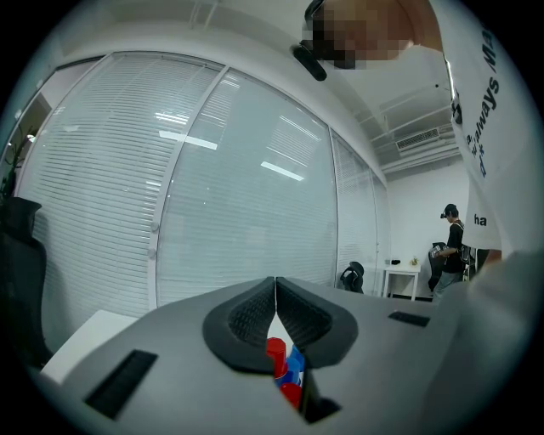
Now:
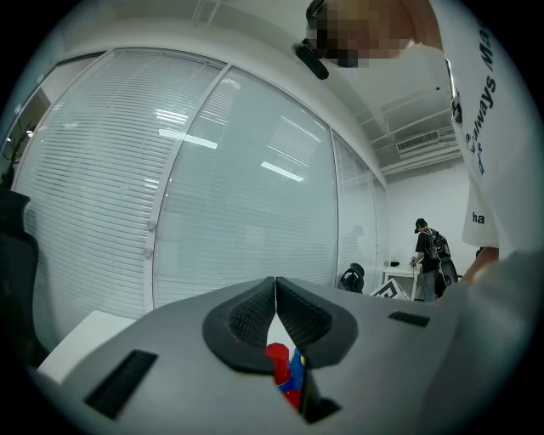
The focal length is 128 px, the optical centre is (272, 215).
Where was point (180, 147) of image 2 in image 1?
[181, 149]
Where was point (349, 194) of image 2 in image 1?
[349, 193]
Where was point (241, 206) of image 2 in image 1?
[242, 207]
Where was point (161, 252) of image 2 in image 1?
[165, 253]
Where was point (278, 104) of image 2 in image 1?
[277, 105]
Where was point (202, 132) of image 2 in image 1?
[202, 134]
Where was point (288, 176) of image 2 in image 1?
[288, 175]
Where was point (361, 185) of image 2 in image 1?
[361, 184]
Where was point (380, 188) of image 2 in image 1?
[380, 186]
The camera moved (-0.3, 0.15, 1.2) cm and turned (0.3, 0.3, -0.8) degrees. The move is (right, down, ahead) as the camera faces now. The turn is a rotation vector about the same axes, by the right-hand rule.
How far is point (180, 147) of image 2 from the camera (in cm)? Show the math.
Match in image 1: (181, 149)
Lens distortion: too large to triangulate
Depth by eye ≈ 43.7 cm
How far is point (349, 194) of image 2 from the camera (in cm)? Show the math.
Match in image 1: (349, 193)
Lens distortion: too large to triangulate
Depth by eye ≈ 109.3 cm
